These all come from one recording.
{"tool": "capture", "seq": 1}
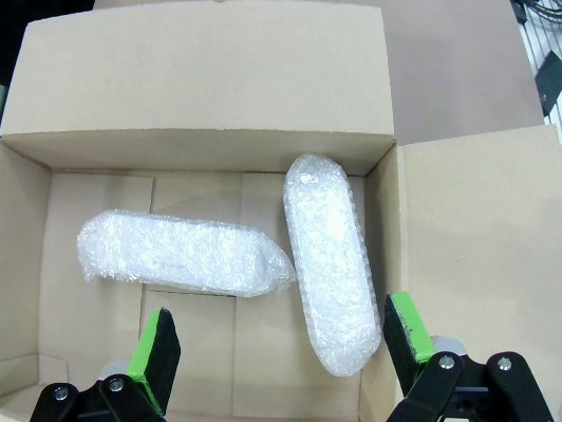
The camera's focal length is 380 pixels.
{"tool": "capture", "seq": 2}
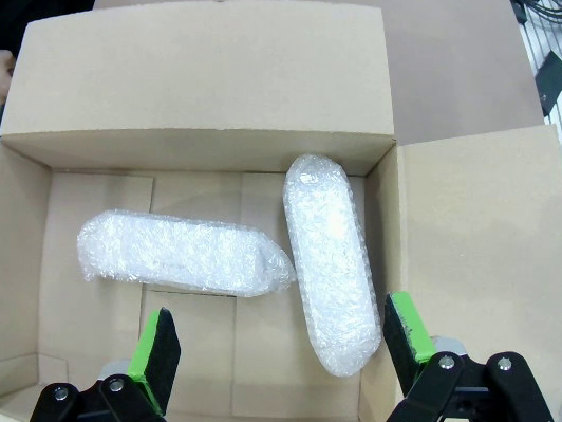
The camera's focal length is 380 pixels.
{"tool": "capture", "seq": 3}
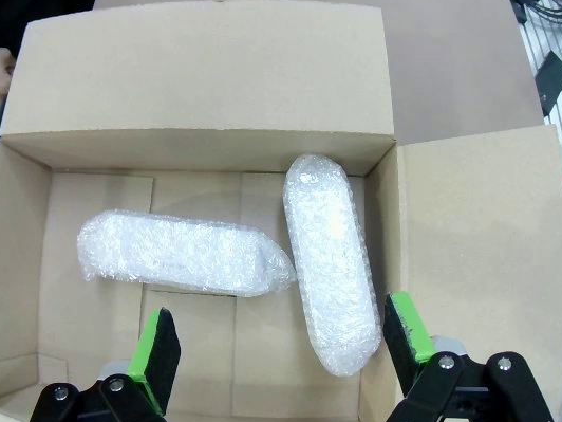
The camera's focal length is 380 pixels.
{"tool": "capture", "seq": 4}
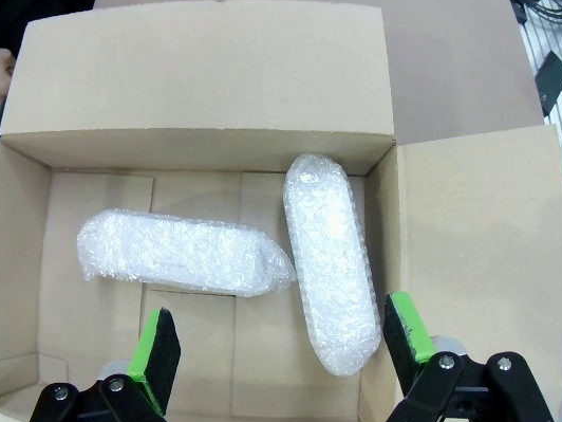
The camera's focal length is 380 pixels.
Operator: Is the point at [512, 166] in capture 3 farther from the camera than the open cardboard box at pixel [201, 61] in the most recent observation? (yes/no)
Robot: no
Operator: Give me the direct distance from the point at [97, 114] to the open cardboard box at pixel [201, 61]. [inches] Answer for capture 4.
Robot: 4
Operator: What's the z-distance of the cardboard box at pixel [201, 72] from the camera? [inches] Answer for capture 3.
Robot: 11
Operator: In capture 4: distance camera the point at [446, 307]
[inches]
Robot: 10
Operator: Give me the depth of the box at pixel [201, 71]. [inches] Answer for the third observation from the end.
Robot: 11
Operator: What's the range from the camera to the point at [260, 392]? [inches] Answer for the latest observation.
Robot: 13
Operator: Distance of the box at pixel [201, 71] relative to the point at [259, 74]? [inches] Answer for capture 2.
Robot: 2
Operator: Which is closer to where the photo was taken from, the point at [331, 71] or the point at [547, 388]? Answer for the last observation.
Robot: point at [547, 388]
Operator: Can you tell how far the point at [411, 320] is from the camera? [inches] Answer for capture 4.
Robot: 4
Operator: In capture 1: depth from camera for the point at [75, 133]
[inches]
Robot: 11
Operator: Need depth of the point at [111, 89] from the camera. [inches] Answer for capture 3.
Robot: 11
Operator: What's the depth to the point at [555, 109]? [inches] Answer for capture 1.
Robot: 22
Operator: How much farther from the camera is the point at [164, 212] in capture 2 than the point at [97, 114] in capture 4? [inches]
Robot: 4
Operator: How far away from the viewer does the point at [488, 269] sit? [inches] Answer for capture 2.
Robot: 9
